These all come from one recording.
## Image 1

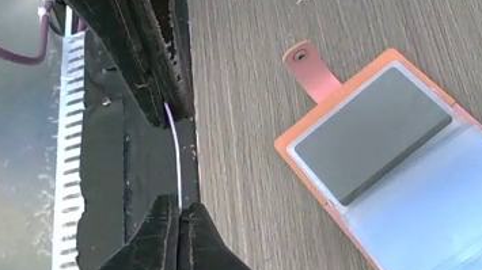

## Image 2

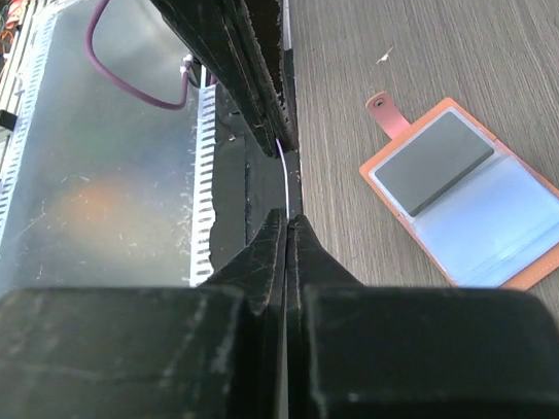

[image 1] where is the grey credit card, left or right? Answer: Right
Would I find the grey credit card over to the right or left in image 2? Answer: Right
